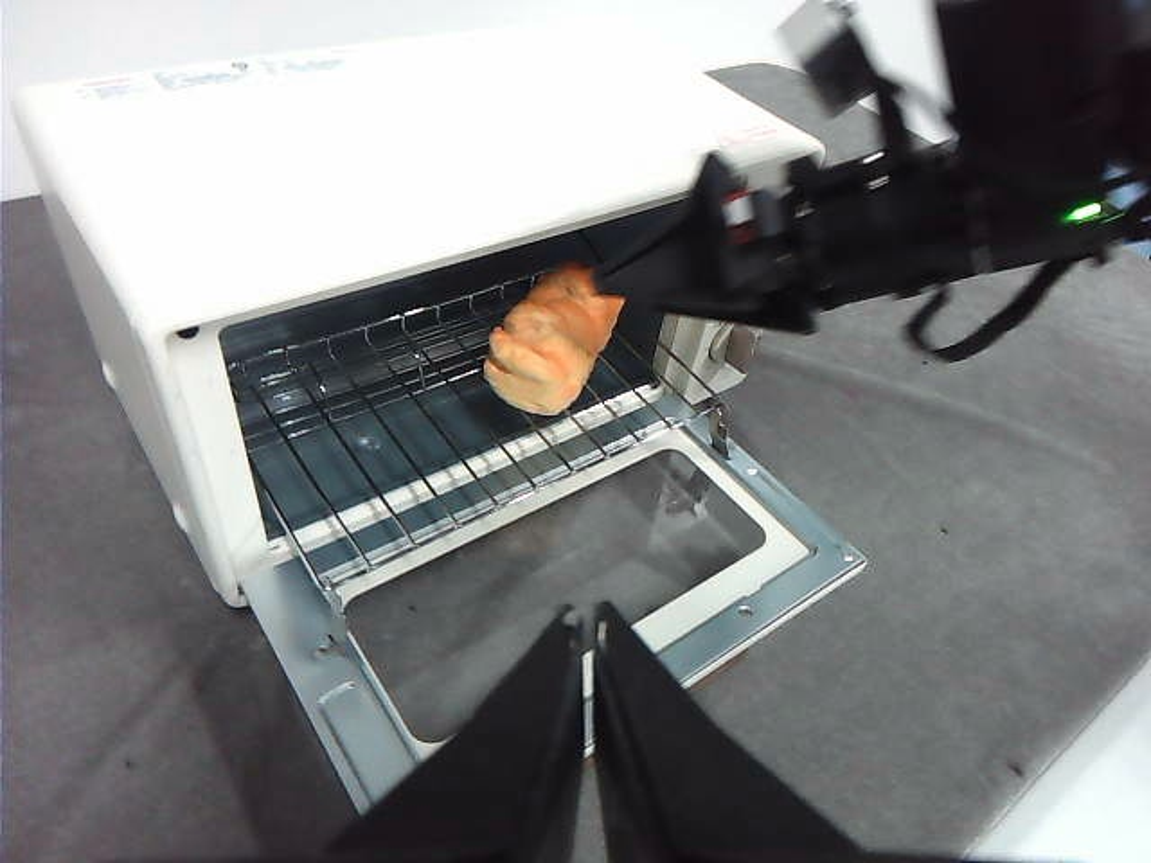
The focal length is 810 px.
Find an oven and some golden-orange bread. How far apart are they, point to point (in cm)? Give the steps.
Oven: at (249, 295), depth ≈ 29.2 cm
Golden-orange bread: at (549, 340), depth ≈ 43.4 cm
Gap across the image ≈ 10.0 cm
Depth gap = 43.4 - 29.2 = 14.2 cm
Distance = √(gap across the image² + depth gap²) = √(10.0² + 14.2²) = 17.4 cm
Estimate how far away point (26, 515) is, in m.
0.446
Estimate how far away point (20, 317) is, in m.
0.554
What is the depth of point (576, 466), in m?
0.497
